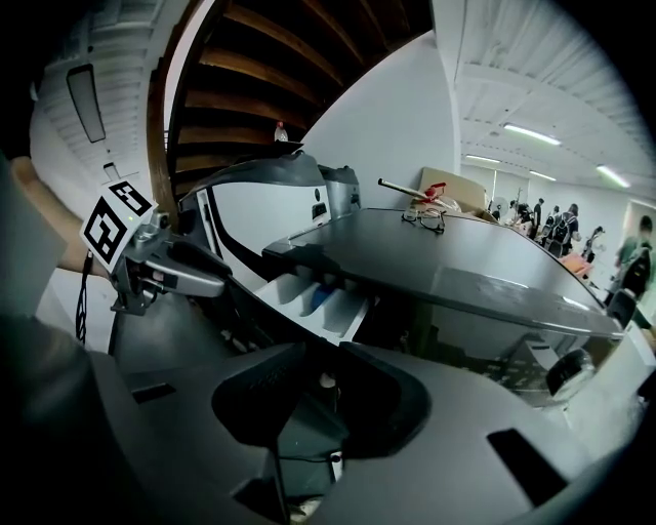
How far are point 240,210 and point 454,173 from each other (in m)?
1.610

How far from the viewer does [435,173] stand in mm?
1037

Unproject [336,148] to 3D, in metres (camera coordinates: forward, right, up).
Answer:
(1.313, 0.086, 1.156)

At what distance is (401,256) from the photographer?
0.173 m

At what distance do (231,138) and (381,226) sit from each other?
1.409m

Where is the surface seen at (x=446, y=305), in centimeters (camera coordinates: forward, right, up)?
(11.2, 10.2, -3.5)

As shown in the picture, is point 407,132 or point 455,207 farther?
point 407,132

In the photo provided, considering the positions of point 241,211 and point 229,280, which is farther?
point 241,211

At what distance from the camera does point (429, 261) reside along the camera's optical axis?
0.159 metres

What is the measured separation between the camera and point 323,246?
0.805ft

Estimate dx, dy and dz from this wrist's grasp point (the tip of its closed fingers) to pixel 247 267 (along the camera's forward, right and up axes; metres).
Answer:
(0.415, -0.284, 0.045)

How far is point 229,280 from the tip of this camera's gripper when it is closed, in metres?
0.164

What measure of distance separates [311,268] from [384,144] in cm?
154.4

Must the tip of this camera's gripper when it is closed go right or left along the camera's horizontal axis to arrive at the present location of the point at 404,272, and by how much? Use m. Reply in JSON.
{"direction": "right", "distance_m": 0.091}

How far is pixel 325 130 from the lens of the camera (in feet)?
4.122

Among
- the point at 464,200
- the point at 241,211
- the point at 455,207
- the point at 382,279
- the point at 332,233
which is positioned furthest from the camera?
the point at 464,200

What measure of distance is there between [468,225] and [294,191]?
1.744ft

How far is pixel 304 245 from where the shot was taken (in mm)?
255

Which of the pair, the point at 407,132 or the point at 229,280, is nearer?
the point at 229,280

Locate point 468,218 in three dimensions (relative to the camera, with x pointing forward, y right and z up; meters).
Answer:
(0.416, 0.491, 0.160)

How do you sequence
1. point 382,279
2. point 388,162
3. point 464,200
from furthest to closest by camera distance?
point 388,162 > point 464,200 > point 382,279

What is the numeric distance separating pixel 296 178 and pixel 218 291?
441mm

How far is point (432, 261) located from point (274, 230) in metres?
0.439

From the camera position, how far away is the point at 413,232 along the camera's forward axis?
0.866 ft

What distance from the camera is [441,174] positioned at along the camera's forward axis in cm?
101.5

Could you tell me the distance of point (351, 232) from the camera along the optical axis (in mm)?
275
